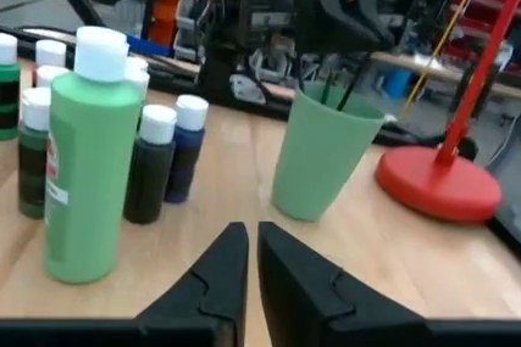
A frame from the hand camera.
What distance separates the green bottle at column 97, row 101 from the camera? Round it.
The green bottle at column 97, row 101 sits about 20 centimetres away.

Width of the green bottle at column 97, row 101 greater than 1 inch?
yep

